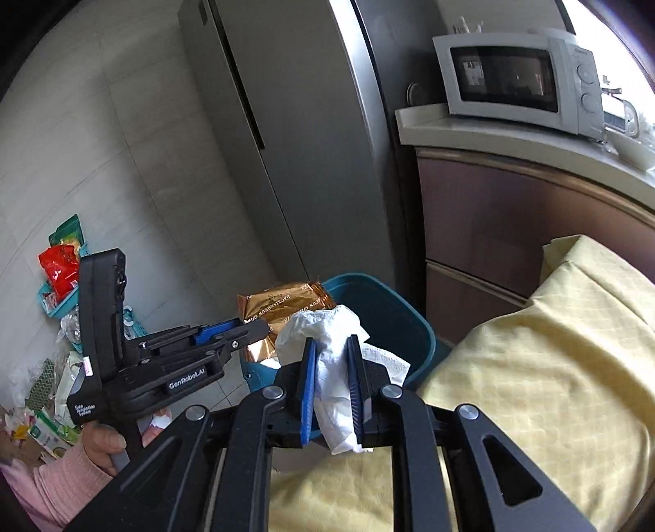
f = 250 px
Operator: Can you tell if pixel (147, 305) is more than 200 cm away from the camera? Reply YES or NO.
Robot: NO.
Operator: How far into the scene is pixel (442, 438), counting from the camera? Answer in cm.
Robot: 6.4 cm.
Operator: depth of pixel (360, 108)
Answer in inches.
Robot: 16.4 in.
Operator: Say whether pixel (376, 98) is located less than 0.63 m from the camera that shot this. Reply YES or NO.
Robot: YES.
